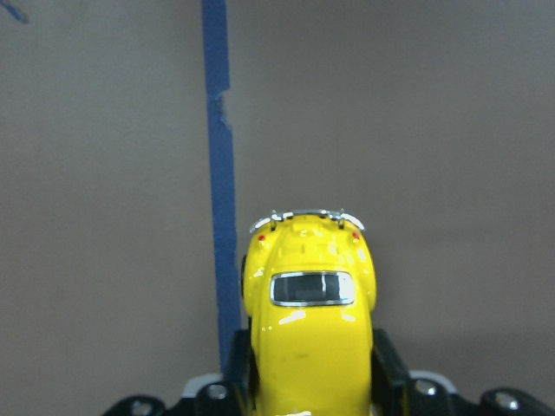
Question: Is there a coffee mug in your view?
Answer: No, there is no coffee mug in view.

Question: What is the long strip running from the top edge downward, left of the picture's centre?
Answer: Blue tape

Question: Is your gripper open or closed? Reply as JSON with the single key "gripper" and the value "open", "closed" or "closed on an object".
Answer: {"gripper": "closed on an object"}

Question: depth from camera for the car near 310,312
Answer: About 13.1 cm.

